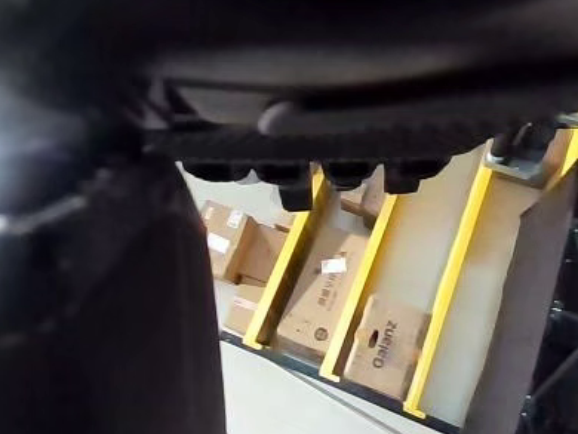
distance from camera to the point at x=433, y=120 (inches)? 2.5 inches.
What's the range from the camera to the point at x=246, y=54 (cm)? 5.4 centimetres.
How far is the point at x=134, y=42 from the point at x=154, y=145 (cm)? 1.7 centimetres.
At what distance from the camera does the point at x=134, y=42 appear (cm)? 5.2 centimetres.
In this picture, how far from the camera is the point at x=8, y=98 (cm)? 5.6 centimetres.
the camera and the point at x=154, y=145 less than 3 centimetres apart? No.
